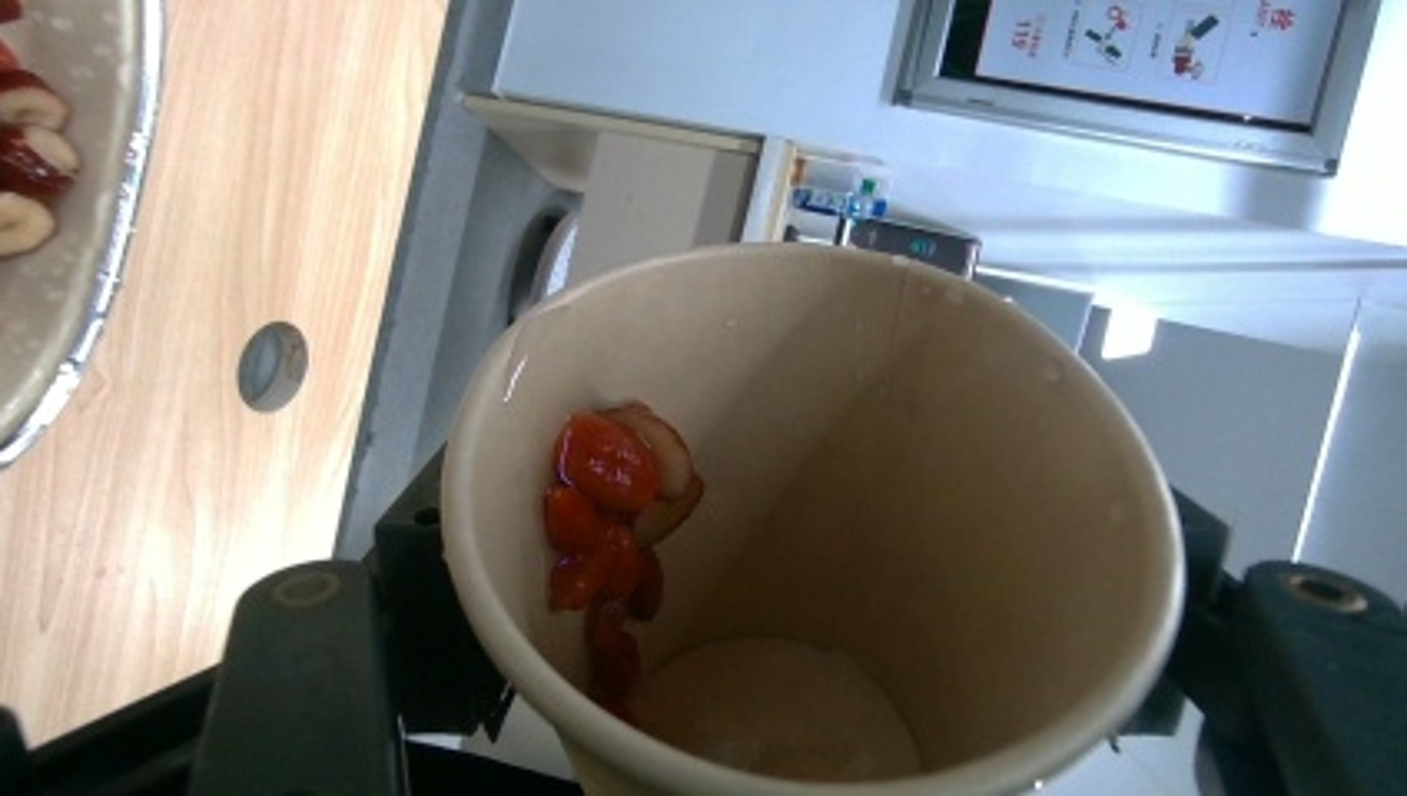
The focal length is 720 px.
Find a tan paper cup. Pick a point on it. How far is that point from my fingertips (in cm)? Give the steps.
Where the fingertips would meet: at (758, 452), depth ~ 11.2 cm
Tan paper cup: at (907, 638), depth ~ 12.5 cm
Forward = object depth - fingertip depth = 12.5 - 11.2 = 1.3 cm
Right of the fingertips ~ 2.7 cm
Down from the fingertips ~ 3.3 cm
Distance = sqrt(forward**2 + right**2 + down**2) = sqrt(1.3**2 + 2.7**2 + 3.3**2) = 4.5 cm
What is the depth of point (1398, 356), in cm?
181.9
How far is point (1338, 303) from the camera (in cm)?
162.3
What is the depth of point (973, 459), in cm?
9.8
